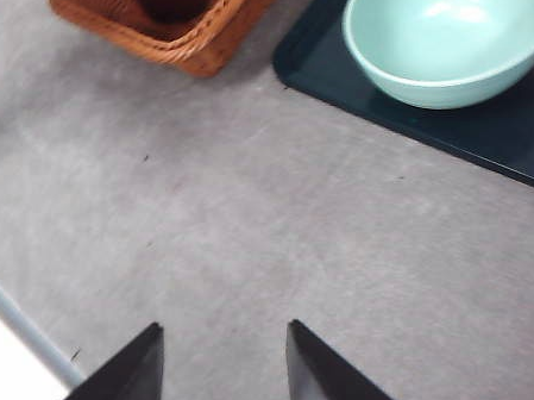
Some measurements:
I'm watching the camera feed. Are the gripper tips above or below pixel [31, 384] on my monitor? The gripper tips appear above pixel [31, 384] in the image.
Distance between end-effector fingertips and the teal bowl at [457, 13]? It measures 13.4 inches.
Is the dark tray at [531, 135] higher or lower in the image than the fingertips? In the image, the dark tray at [531, 135] appears higher than the fingertips.
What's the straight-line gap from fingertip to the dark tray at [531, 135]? Distance is 11.1 inches.
